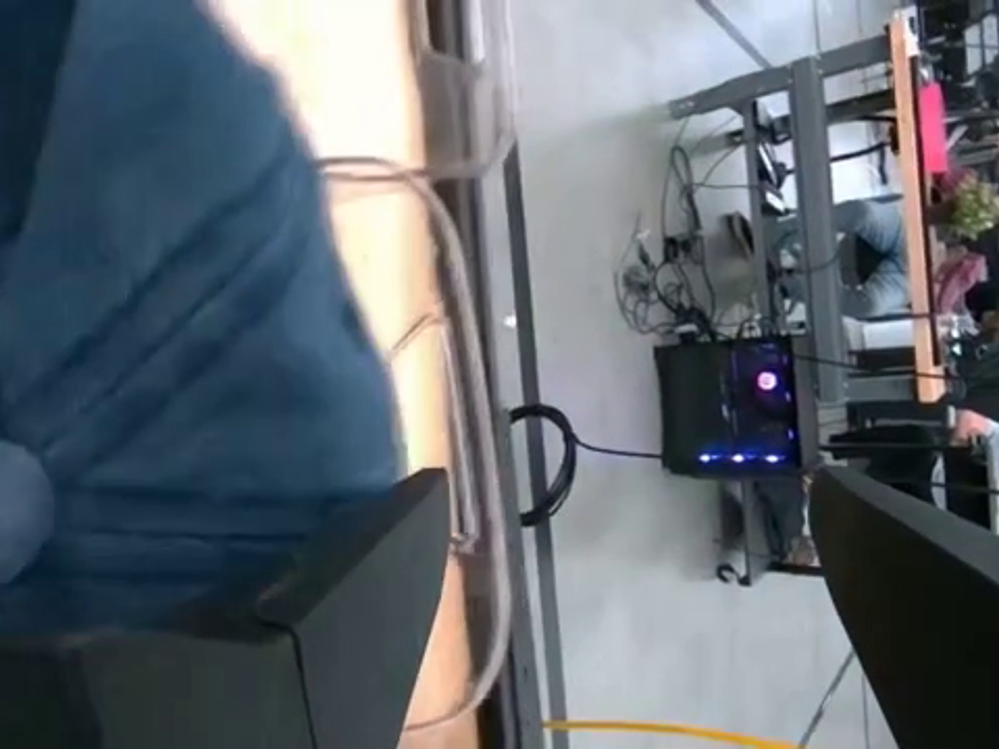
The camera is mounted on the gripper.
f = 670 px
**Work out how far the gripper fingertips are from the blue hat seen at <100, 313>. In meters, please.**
My estimate: 0.082 m.

